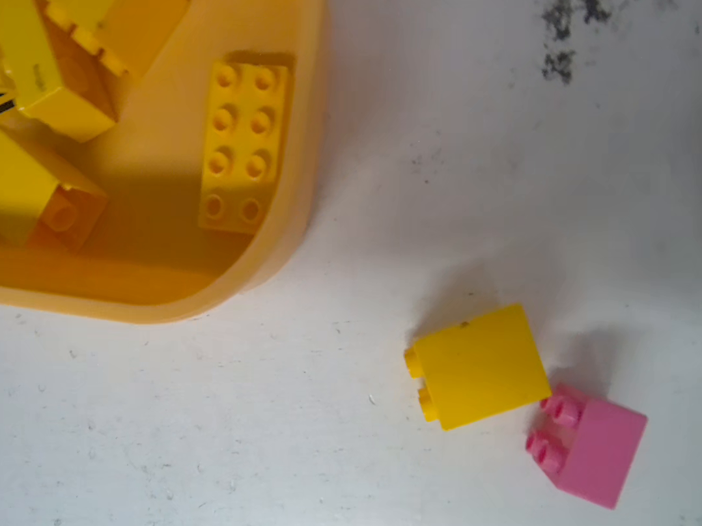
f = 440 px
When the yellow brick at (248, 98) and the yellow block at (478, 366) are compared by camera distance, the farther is the yellow brick.
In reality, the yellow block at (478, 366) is 4.0 centimeters wide.
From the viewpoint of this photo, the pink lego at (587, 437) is 14.7 centimeters away.
